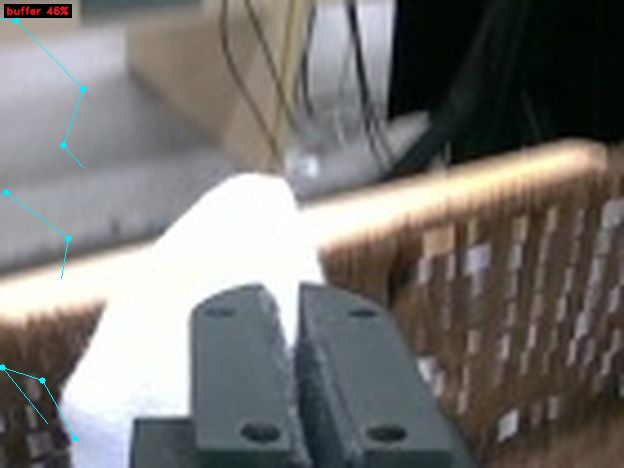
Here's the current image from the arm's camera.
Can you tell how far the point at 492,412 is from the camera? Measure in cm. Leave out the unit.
35.3

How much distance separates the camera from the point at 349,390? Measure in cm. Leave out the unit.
8.8

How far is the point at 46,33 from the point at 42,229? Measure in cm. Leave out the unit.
33.2

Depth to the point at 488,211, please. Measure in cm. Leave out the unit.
30.8

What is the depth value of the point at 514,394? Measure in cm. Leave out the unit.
35.7

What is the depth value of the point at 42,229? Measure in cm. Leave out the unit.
159.9

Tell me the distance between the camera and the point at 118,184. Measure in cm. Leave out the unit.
175.3

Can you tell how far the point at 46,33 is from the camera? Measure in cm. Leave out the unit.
146.1

